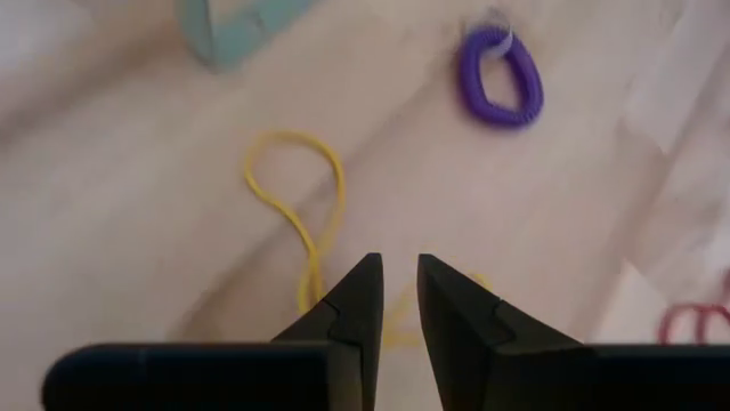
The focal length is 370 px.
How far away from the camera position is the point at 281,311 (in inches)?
4.96

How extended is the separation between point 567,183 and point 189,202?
0.567 ft

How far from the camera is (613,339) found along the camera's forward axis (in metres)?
0.17

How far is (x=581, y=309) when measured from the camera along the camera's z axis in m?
0.17

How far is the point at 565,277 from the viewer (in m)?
0.17

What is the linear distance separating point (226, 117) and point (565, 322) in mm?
168

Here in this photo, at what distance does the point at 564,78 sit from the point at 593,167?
2.06 inches

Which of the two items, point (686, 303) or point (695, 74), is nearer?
point (686, 303)

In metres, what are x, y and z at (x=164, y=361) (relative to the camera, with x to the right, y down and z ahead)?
(-0.019, 0.014, 0.035)

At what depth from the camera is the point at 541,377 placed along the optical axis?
0.04 meters

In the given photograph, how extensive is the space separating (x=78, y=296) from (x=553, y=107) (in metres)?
0.22

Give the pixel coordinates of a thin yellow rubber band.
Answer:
(299, 196)

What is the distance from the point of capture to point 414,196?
0.505 ft

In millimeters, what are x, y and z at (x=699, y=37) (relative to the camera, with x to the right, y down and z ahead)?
(239, -123, 263)

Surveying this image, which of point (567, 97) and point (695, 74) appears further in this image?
point (695, 74)

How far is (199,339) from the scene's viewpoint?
11.6 centimetres

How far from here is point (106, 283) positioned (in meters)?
0.11

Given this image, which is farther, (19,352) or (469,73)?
(469,73)
